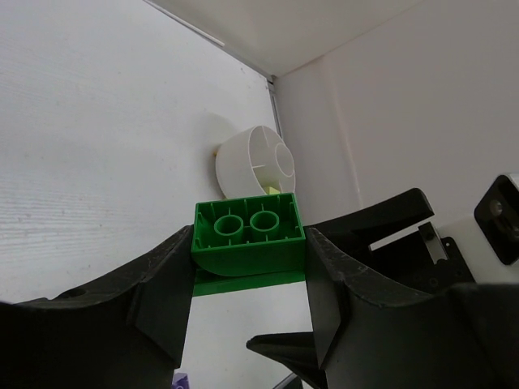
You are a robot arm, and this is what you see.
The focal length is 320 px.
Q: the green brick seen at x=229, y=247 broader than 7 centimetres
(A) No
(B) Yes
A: (A)
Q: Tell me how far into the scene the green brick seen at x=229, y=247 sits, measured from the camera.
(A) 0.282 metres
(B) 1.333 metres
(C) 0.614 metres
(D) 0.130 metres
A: (D)
